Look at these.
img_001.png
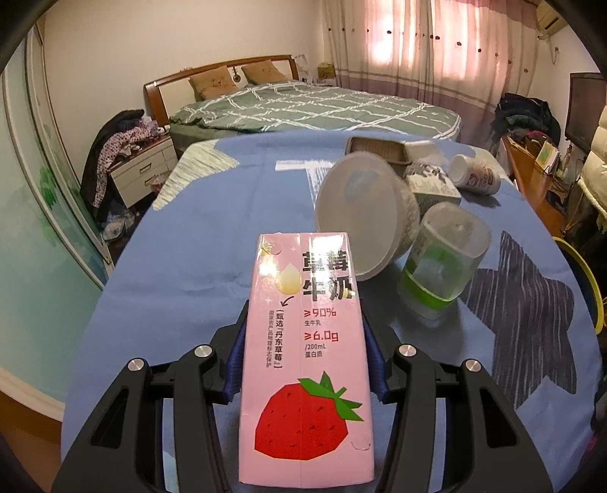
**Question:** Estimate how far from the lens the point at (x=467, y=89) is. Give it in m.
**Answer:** 1.69

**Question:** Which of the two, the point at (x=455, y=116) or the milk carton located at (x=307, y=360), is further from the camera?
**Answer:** point at (x=455, y=116)

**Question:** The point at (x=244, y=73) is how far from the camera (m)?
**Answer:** 1.95

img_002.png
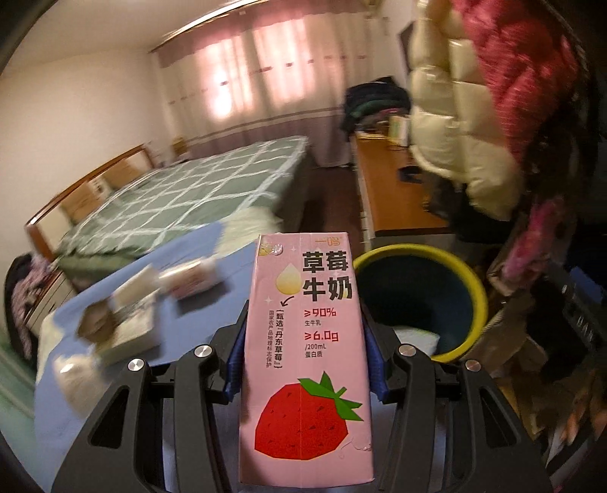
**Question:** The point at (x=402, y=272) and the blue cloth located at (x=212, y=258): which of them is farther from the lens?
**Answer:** point at (x=402, y=272)

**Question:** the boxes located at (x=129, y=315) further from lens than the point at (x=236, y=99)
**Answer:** No

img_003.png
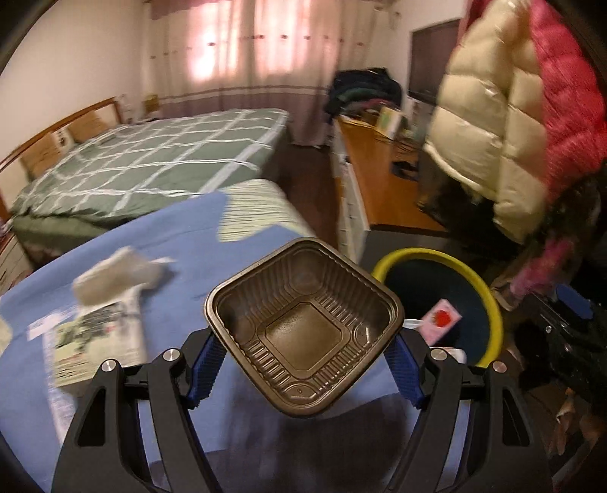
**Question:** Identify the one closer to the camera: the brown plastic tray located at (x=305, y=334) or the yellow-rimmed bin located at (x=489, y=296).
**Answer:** brown plastic tray

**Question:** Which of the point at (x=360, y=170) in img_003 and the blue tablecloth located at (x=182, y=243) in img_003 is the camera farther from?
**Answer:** point at (x=360, y=170) in img_003

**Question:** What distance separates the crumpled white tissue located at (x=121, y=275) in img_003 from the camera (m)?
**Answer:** 0.19

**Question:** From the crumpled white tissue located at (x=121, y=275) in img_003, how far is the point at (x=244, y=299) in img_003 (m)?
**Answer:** 0.19

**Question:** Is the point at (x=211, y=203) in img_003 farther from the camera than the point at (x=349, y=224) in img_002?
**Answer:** No

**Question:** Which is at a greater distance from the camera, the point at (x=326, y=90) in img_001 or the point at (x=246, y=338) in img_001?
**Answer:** point at (x=326, y=90) in img_001

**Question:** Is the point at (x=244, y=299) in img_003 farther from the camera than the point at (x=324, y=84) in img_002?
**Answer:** No

